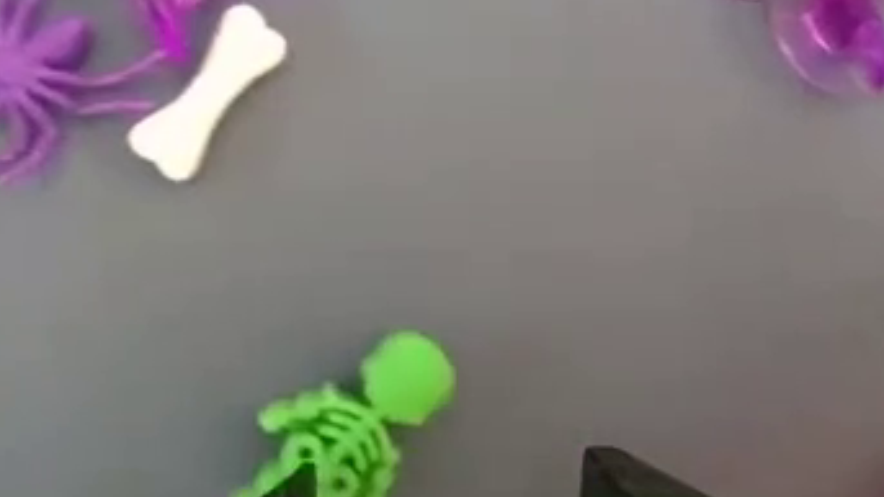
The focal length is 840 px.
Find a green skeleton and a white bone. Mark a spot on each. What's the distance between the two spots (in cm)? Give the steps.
Green skeleton: at (331, 423), depth ≈ 11.0 cm
White bone: at (171, 137), depth ≈ 11.1 cm
Gap across the image ≈ 4.3 cm
Depth gap = 11.1 - 11.0 = 0.1 cm
Straight-line distance = sqrt(gap across the image^2 + depth gap^2) = sqrt(4.3^2 + 0.1^2) = 4.3 cm
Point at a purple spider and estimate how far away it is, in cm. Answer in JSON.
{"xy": [21, 60], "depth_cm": 10.8}
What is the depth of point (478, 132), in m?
0.12
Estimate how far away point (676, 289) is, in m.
0.12
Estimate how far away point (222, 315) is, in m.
0.12
